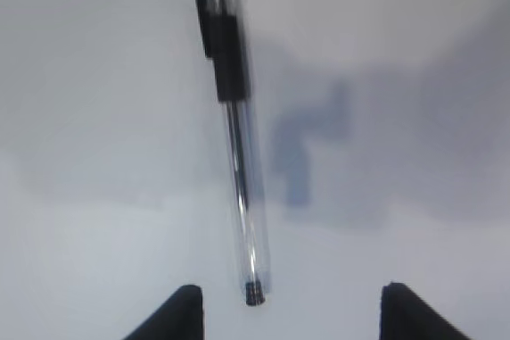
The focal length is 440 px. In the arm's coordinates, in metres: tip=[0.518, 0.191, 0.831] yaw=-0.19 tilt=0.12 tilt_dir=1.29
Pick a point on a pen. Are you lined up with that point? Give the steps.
Pen: pixel (222, 36)
Going straight down, the gripper lands at: (288, 241)
Gap right in the image ≈ -0.023 m
Gap up in the image ≈ 0.078 m
Image right, in the arm's axes = (cos(yaw), sin(yaw)) = (cos(-0.19), sin(-0.19)) = (0.982, -0.189)
Image up, in the arm's axes = (-sin(yaw), cos(yaw)) = (0.189, 0.982)
Move = gap right * image right + gap up * image up = -0.023 * (0.982, -0.189) + 0.078 * (0.189, 0.982) = (-0.008, 0.081) m
Goal = tip + move = (0.518, 0.191) + (-0.008, 0.081) = (0.510, 0.272) m
Length of the move = sqrt((-0.008)^2 + 0.081^2) = 0.081 m
Lined up (within 0.02 m)? 0.081 >= 0.02, so no
